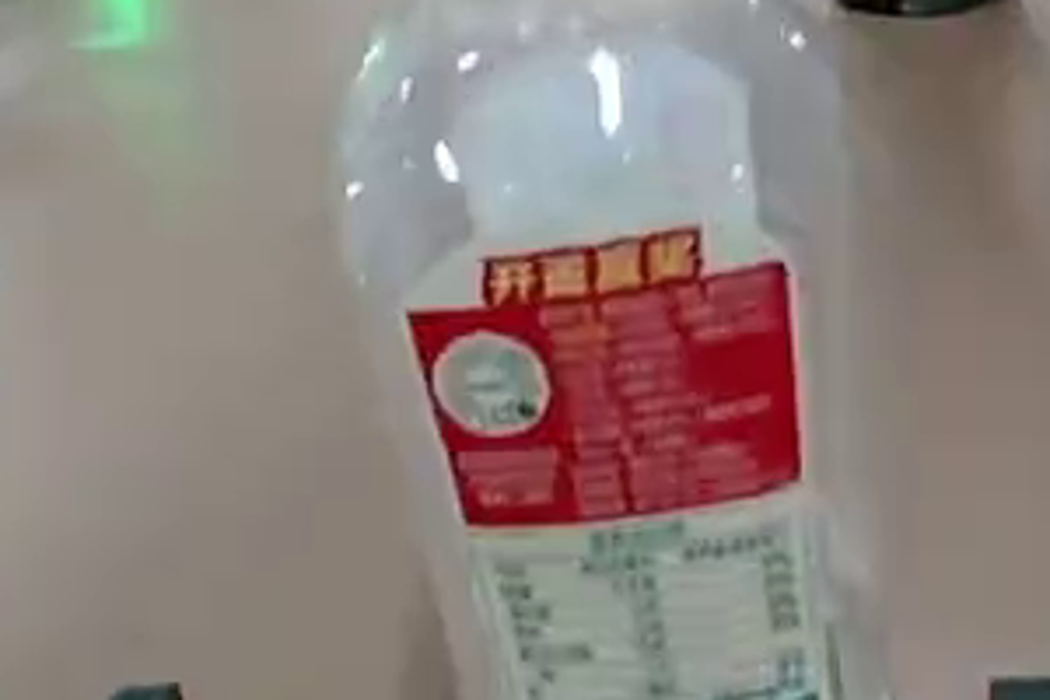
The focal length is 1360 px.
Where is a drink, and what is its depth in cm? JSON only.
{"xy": [589, 120], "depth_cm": 14.0}
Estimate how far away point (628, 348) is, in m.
0.146
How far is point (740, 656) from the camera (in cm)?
16.4
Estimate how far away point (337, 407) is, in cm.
35.9
